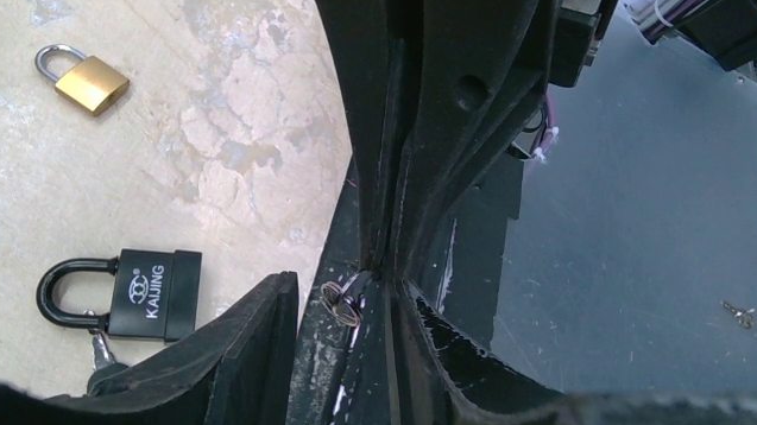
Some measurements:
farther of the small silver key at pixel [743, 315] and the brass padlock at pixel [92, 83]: The small silver key
